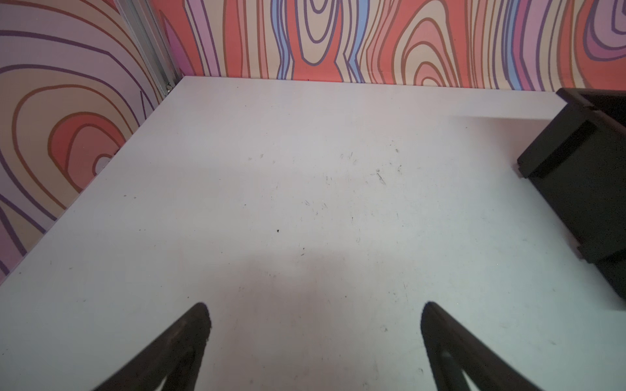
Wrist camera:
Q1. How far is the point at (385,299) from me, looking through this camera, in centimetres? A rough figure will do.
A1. About 17 centimetres

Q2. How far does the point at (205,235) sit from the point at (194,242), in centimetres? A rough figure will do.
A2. About 1 centimetre

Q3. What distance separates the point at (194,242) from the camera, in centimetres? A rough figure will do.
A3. About 19 centimetres

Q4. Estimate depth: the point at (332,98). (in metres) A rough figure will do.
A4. About 0.34 metres

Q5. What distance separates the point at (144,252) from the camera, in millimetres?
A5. About 186 millimetres

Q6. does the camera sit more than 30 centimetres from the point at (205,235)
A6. No

